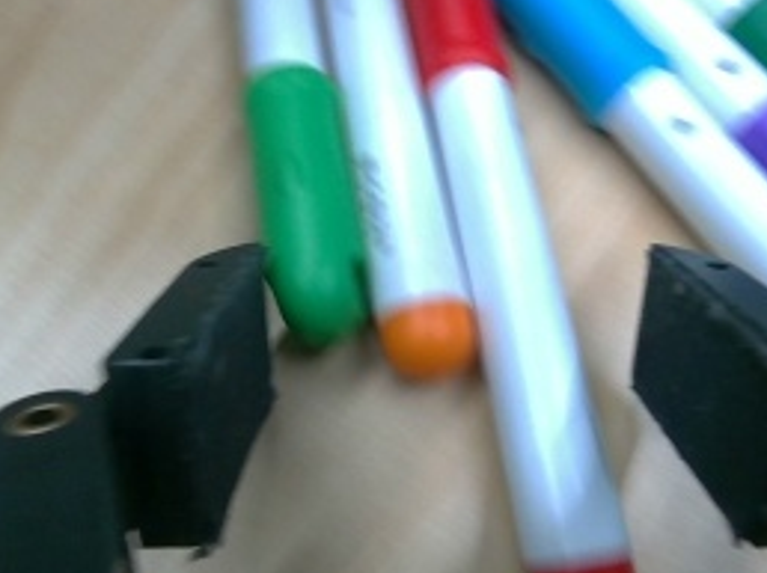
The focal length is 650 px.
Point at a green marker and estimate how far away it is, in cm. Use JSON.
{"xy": [301, 167], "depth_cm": 11.0}
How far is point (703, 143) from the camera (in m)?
0.116
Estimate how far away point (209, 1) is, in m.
0.133
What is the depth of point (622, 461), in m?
0.105
